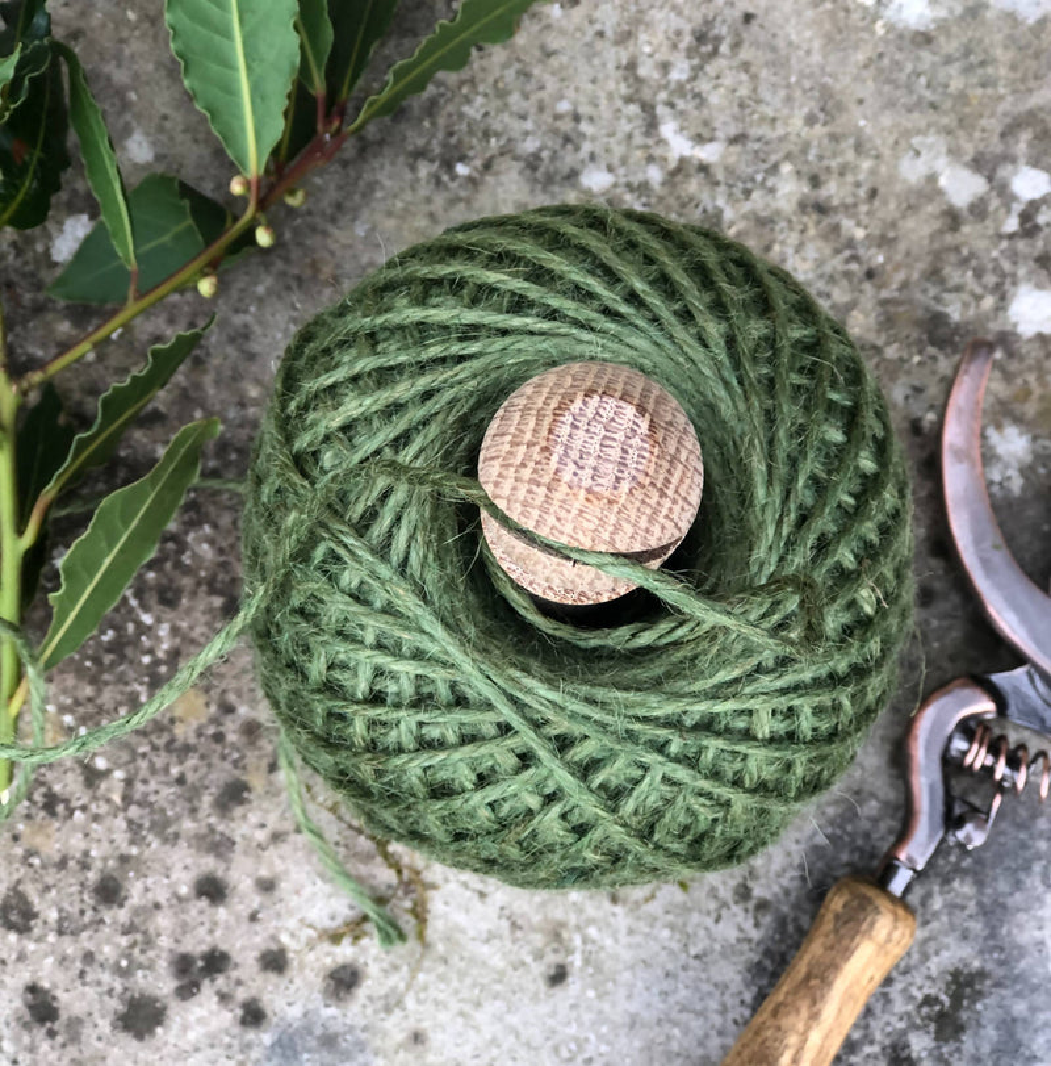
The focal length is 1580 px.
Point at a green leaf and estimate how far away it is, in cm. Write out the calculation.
Pixel: (121, 542)
Edge pixels: (40, 657), (210, 418)
Size in the image = √((210 - 40)² + (657 - 418)²) = 293 px
Actual size ≈ 4.7 cm
Distance = focal length × actual size / size in the image = 1580 × 4.7 / 293 = 25.3 cm
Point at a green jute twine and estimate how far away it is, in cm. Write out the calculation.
Pixel: (516, 674)
Edge pixels: (369, 280), (774, 837)
Size in the image = √((774 - 369)² + (837 - 280)²) = 689 px
Actual size ≈ 9.6 cm
Distance = focal length × actual size / size in the image = 1580 × 9.6 / 689 = 22.0 cm
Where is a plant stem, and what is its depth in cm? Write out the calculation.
Pixel: (197, 262)
Edge pixels: (21, 393), (344, 133)
Size in the image = √((344 - 21)² + (393 - 133)²) = 415 px
Actual size ≈ 6.9 cm
Distance = focal length × actual size / size in the image = 1580 × 6.9 / 415 = 26.3 cm
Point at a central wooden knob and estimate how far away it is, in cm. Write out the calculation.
Pixel: (589, 476)
Edge pixels: (536, 594), (636, 371)
Size in the image = √((636 - 536)² + (594 - 371)²) = 244 px
Actual size ≈ 3.2 cm
Distance = focal length × actual size / size in the image = 1580 × 3.2 / 244 = 20.7 cm
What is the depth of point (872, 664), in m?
0.225
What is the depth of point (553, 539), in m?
0.207
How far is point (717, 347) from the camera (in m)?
0.219
